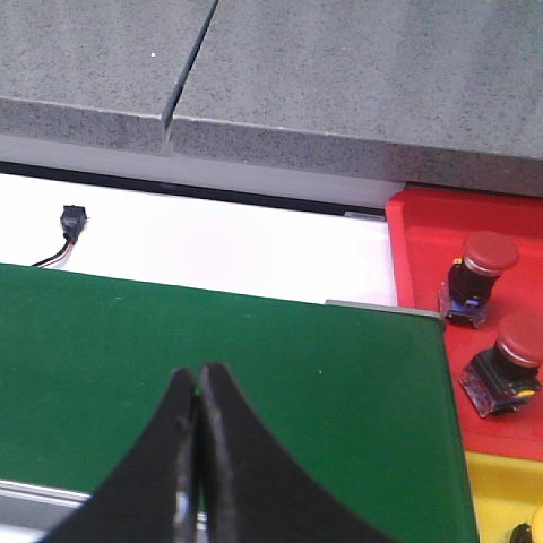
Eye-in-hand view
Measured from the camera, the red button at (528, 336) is 35.3 centimetres away.
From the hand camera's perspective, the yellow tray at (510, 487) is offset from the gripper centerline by 18.6 centimetres down.
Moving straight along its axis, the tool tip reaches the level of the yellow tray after 18.3 centimetres.
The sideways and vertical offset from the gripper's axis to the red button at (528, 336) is 20.6 centimetres to the right and 9.9 centimetres down.
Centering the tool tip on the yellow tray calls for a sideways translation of 19.4 centimetres to the right.
